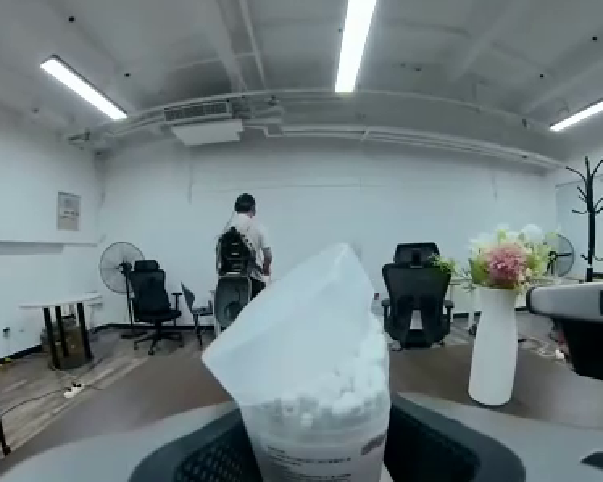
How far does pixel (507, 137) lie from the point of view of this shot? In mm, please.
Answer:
About 3250 millimeters
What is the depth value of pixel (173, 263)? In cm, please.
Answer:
About 338.8 centimeters
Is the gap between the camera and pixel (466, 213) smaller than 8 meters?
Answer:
Yes
